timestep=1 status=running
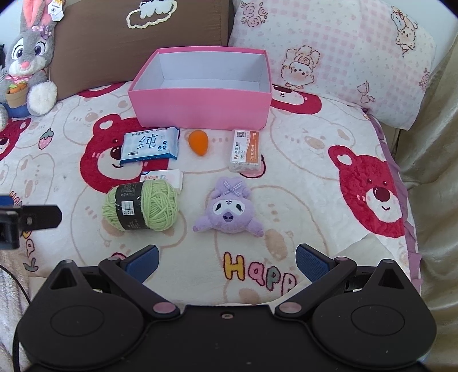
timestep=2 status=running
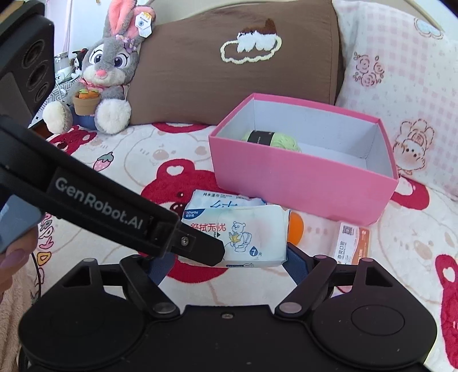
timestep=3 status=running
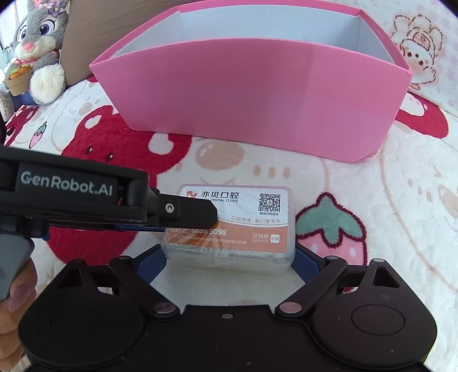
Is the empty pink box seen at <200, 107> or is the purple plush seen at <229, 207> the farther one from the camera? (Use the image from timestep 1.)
The empty pink box.

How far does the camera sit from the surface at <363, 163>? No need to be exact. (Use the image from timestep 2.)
16 in.

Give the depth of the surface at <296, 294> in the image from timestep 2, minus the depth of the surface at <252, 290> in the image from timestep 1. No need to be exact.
-9 in.

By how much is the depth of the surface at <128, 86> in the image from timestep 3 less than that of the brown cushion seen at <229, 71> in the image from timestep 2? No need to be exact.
10 in.

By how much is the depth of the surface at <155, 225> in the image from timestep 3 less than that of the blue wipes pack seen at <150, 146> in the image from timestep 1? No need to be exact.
12 in.

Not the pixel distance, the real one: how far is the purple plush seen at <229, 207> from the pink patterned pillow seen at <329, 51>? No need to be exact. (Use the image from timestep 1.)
19 in.

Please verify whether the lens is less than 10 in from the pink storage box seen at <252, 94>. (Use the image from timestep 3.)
Yes.

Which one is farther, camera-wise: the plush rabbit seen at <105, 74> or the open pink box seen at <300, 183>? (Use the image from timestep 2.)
The plush rabbit.

